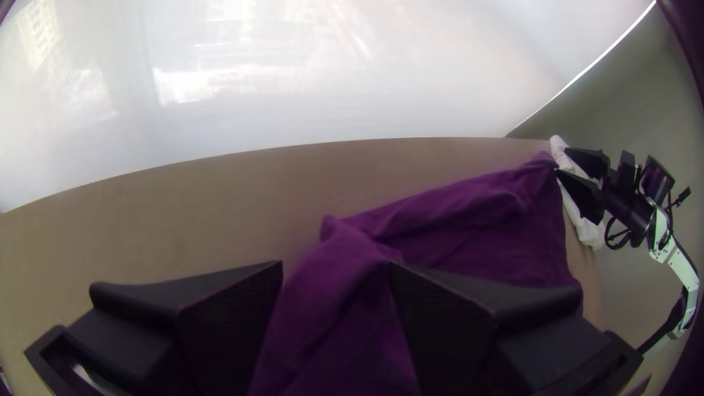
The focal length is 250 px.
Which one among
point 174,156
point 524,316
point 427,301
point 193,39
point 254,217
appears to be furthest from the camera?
point 174,156

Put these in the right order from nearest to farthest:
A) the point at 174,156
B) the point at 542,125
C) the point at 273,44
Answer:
the point at 273,44 → the point at 174,156 → the point at 542,125

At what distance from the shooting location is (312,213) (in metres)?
0.195

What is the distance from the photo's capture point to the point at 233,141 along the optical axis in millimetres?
546

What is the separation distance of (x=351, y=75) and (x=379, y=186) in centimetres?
33.9

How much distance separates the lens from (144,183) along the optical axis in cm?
15.6

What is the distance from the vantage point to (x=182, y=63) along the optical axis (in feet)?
0.983

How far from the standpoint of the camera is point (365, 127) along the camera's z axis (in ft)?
2.106

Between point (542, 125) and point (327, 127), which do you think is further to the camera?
point (542, 125)

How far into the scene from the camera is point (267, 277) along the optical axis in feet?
0.295

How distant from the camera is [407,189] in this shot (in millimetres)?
238

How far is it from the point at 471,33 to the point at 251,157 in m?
0.531

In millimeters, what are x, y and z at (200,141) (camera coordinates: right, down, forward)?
(-298, -136, 498)

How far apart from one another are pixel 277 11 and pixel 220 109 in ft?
0.738

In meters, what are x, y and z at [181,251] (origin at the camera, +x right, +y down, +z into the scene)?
(-0.106, 0.033, 0.151)

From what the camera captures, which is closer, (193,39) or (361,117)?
(193,39)

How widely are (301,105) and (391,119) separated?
0.877ft

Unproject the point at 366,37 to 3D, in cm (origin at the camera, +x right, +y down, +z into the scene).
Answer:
(5.7, -29.4, 37.9)

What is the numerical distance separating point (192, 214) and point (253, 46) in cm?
30.5

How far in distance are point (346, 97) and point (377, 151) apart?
1.104ft

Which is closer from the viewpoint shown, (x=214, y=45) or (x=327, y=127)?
(x=214, y=45)

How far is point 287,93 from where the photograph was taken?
0.458m

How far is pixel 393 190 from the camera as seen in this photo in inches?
9.10
